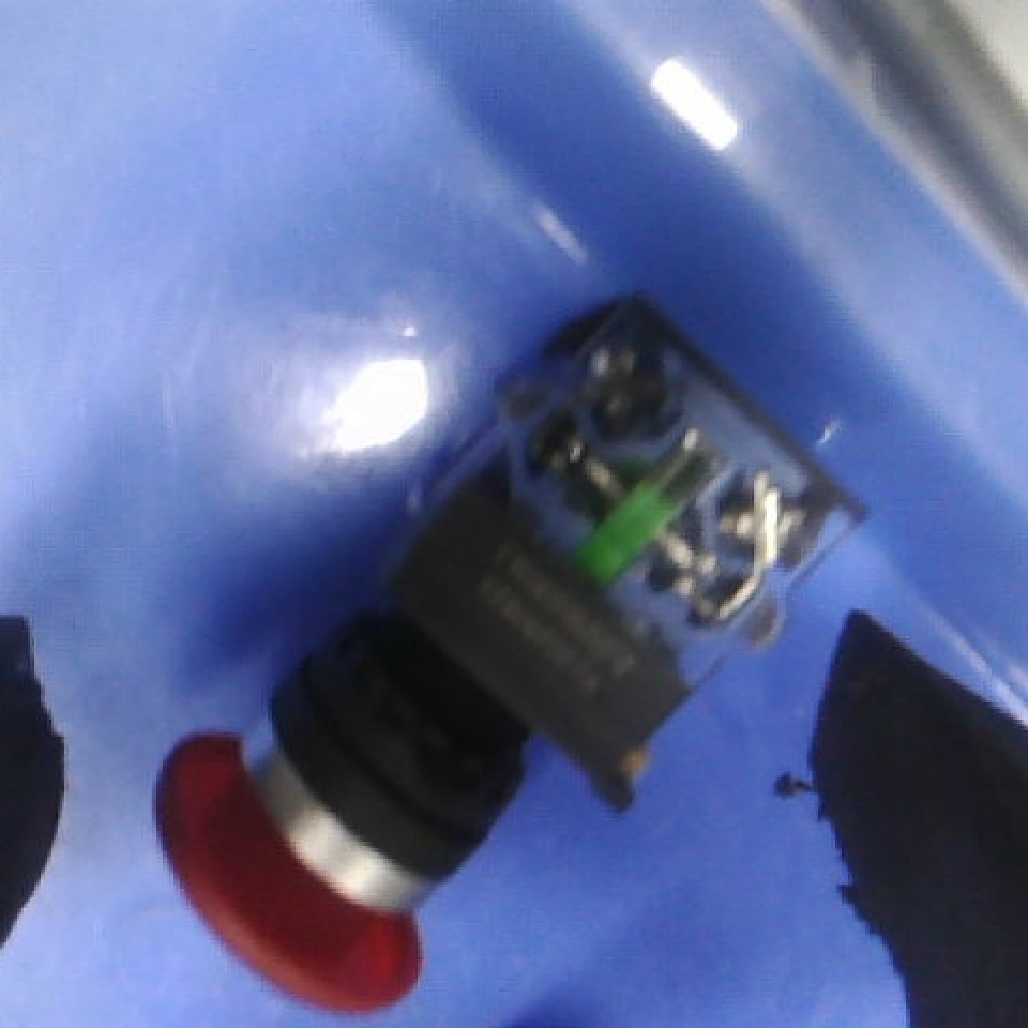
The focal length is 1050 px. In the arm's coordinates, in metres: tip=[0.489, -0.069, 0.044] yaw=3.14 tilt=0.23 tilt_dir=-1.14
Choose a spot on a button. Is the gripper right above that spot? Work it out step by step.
Button: at (472, 709)
Spot straight below the gripper: (445, 771)
Offset right in the image ~ 0.003 m
Offset up in the image ~ 0.010 m
Image right, in the arm's axes = (cos(yaw), sin(yaw)) = (cos(3.14), sin(3.14)) = (-1.000, 0.002)
Image up, in the arm's axes = (-sin(yaw), cos(yaw)) = (-0.002, -1.000)
Move = offset right * image right + offset up * image up = 0.003 * (-1.000, 0.002) + 0.010 * (-0.002, -1.000) = (-0.003, -0.010) m
New position = tip + move = (0.489, -0.069) + (-0.003, -0.010) = (0.486, -0.079) m
Distance to move = sqrt((-0.003)**2 + (-0.010)**2) = 0.010 m
Lined up (within 0.02 m)? 0.010 < 0.02, so yes
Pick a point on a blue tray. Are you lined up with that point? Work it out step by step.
Blue tray: at (84, 279)
Spot straight below the gripper: (445, 771)
Offset right in the image ~ -0.046 m
Offset up in the image ~ 0.052 m
Image right, in the arm's axes = (cos(yaw), sin(yaw)) = (cos(3.14), sin(3.14)) = (-1.000, 0.002)
Image up, in the arm's axes = (-sin(yaw), cos(yaw)) = (-0.002, -1.000)
Move = offset right * image right + offset up * image up = -0.046 * (-1.000, 0.002) + 0.052 * (-0.002, -1.000) = (0.046, -0.052) m
New position = tip + move = (0.489, -0.069) + (0.046, -0.052) = (0.535, -0.121) m
Distance to move = sqrt(0.046**2 + (-0.052)**2) = 0.069 m
Lined up (within 0.02 m)? 0.069 >= 0.02, so no
